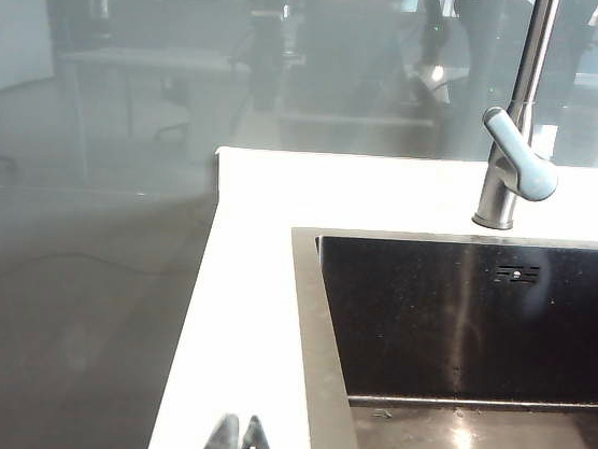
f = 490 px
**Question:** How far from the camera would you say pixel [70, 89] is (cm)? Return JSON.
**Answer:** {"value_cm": 58.4}

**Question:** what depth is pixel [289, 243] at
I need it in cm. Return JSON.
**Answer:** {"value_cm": 48.9}

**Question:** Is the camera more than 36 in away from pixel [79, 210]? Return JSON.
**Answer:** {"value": false}

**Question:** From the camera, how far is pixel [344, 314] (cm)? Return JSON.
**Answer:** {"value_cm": 53.7}

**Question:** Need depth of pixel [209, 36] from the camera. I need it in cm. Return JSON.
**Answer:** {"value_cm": 57.6}

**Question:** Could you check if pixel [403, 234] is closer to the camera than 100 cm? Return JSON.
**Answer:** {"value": true}

